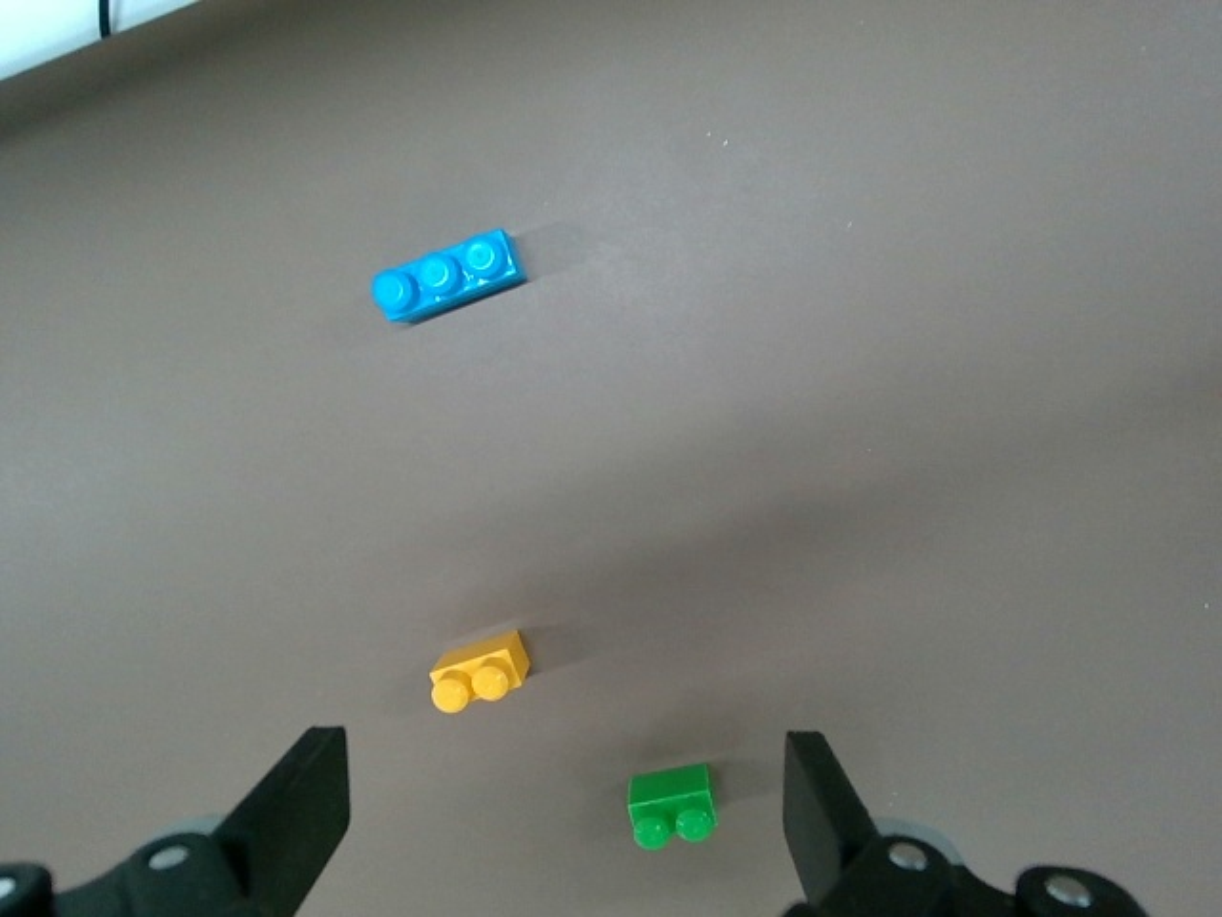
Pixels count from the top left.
What does the green two-stud brick @ <669, 801> measure across? (in cm) Round it. Spell it out. -> Six centimetres.
Distance of the block @ <482, 266> from the lens? (in cm) Round it. Spell it out. -> Forty-eight centimetres.
